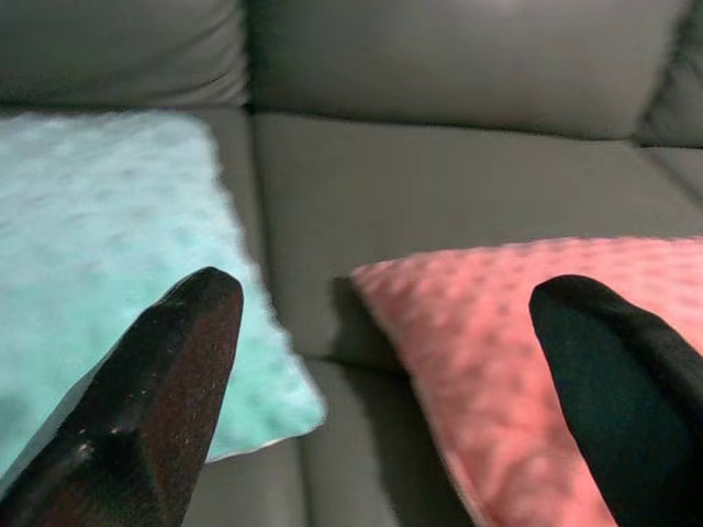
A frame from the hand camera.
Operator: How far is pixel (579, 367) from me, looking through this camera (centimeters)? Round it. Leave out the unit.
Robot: 9
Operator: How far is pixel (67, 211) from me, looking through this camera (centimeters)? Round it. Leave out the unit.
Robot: 21
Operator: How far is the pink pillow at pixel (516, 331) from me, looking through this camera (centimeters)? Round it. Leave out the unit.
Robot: 27
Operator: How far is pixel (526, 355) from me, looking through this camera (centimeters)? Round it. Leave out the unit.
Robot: 26
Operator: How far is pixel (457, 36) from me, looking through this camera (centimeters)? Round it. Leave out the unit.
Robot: 48
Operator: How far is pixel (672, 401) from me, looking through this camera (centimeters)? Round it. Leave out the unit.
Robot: 6
